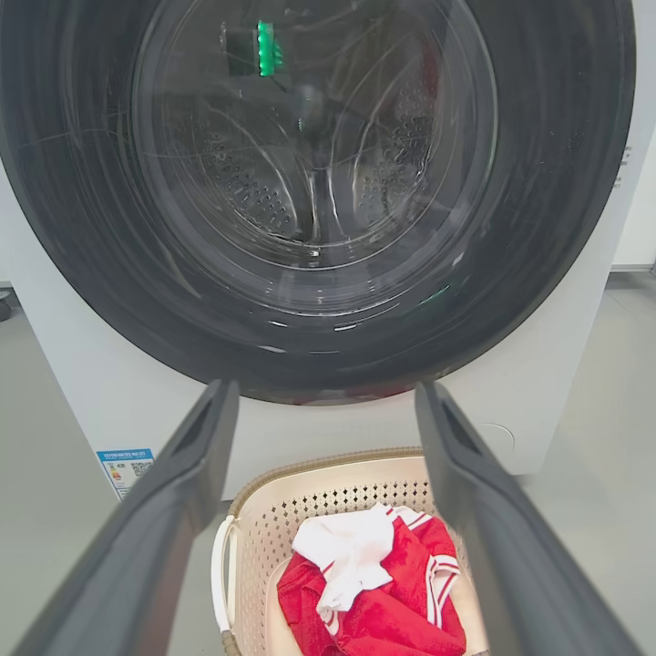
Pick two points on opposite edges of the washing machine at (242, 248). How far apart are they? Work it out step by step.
True size ≈ 53.5 cm
Edge pixels: (2, 248), (613, 248)
Apparent size = 613 − 2 = 611 px
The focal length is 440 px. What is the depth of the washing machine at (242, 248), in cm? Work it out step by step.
Distance from the camera = focal length × true size ÷ apparent size = 440 × 53.5 ÷ 611 = 38.5 cm
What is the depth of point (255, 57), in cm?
33.7
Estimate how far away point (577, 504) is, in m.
0.585
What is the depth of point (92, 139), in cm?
32.2
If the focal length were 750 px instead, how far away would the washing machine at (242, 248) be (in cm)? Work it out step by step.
Distance from the camera = focal length × true size ÷ apparent size = 750 × 53.5 ÷ 611 = 65.7 cm
